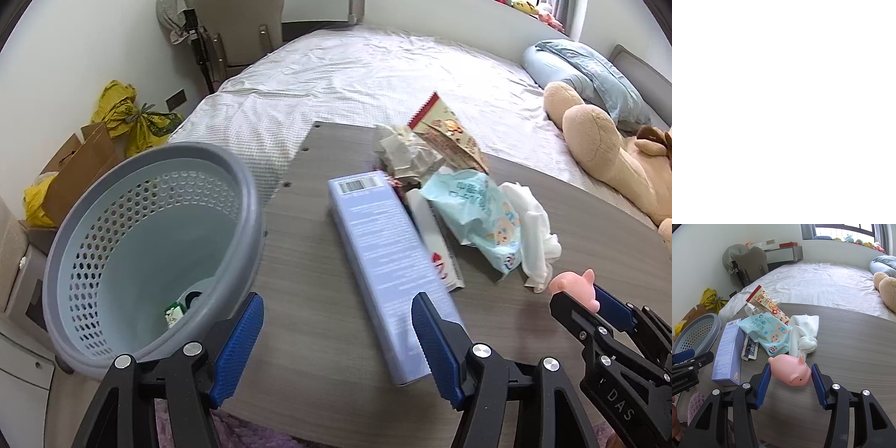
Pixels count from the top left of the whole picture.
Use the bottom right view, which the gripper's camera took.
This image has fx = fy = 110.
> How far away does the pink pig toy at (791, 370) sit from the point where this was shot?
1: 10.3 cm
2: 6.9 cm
1
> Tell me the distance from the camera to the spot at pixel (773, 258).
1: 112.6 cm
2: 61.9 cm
1
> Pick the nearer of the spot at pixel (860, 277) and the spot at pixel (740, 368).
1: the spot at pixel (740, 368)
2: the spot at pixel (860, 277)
1
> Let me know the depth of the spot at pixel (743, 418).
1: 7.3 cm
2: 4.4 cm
2
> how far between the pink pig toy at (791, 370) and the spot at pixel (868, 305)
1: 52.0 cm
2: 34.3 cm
1
